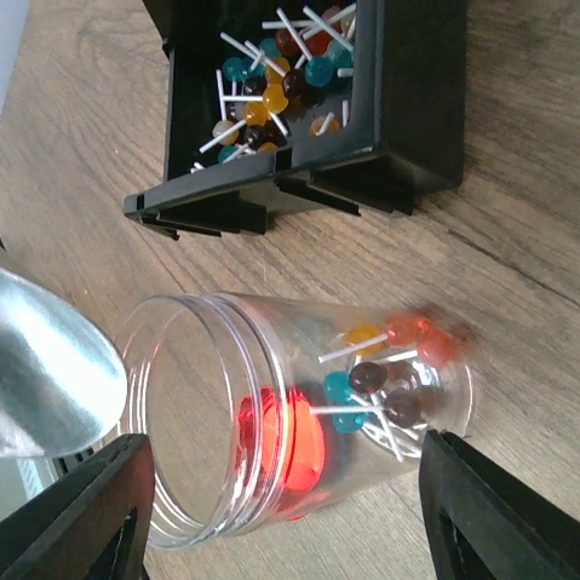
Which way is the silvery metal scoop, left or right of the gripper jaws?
Left.
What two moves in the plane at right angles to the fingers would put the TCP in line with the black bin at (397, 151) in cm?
Right: 3.4 centimetres / up: 4.9 centimetres.
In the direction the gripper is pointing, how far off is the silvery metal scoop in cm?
3.3 centimetres.
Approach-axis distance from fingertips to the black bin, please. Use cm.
7.9 centimetres.
